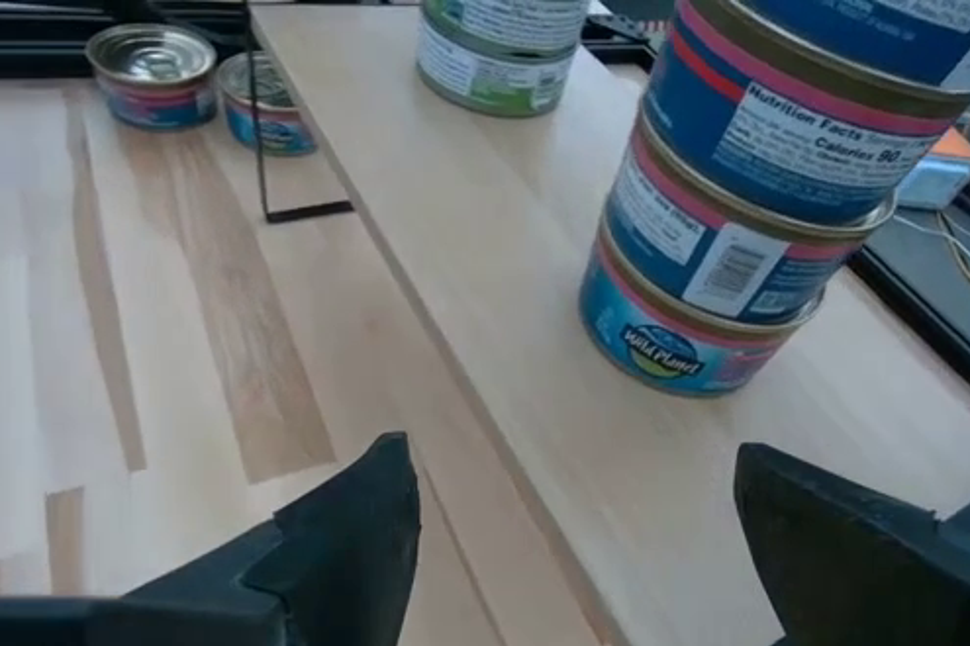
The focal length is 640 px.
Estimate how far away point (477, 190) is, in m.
0.29
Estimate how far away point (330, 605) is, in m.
0.07
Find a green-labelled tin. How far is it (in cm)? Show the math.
Pixel: (510, 87)
Edge pixels: (417, 55), (562, 88)
Size in the image = sqrt((562 - 417)^2 + (88 - 55)^2) = 149 px
Actual size: about 7.8 cm
Depth = focal length * actual size / size in the image = 640 * 7.8 / 149 = 33.5 cm
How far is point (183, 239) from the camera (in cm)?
42.3
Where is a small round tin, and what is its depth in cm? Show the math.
Pixel: (694, 353)
Edge pixels: (581, 290), (772, 354)
Size in the image = sqrt((772 - 581)^2 + (354 - 290)^2) = 201 px
Actual size: about 7.2 cm
Depth = focal length * actual size / size in the image = 640 * 7.2 / 201 = 22.9 cm
